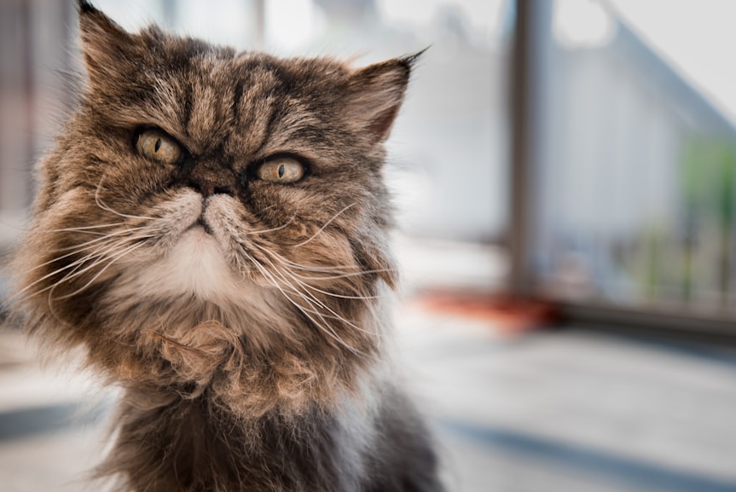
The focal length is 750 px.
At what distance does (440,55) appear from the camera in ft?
13.7

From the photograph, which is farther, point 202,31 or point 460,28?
point 460,28

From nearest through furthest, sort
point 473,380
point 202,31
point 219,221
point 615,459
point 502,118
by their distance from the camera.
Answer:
point 219,221, point 202,31, point 615,459, point 473,380, point 502,118

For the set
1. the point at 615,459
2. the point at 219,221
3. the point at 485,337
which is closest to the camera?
the point at 219,221

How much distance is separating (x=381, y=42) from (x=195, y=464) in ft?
12.1

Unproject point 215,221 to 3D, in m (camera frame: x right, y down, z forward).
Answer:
(-0.15, -0.02, 0.72)

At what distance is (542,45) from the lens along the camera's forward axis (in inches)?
152

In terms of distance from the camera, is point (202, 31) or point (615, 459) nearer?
point (202, 31)

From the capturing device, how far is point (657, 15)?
347 centimetres

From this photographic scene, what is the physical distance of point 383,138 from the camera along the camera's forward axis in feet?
2.89

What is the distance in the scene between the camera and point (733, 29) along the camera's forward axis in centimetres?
323

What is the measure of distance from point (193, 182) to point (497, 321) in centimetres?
299

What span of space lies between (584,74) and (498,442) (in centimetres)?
248

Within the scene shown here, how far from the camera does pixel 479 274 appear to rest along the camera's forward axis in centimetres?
422

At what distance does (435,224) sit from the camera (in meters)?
4.42

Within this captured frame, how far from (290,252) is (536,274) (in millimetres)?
3342

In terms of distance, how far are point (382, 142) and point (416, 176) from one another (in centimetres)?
38

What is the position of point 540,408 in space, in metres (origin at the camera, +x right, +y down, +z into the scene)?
(0.52, 0.49, 2.27)

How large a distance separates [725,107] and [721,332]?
1017mm

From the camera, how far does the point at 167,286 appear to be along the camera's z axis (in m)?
0.77

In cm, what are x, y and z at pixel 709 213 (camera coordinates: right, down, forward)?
(161, -15, 354)

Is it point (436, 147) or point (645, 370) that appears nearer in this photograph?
point (645, 370)

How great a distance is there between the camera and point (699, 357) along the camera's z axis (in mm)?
3025
